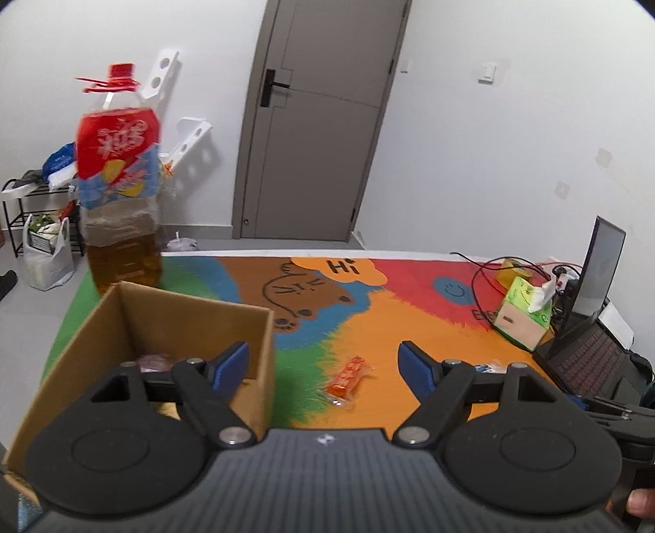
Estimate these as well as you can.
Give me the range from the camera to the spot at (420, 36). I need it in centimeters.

It's roughly 134.0 cm from the lens.

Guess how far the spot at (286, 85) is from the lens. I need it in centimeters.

Depth: 152.7 cm.

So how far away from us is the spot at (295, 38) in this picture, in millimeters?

It's roughly 1368 mm from the lens.

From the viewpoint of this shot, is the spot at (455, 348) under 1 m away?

yes

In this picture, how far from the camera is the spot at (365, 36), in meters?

Roughly 1.452 m from the viewpoint.

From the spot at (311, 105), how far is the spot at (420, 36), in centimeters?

About 82.3 cm, straight-line.

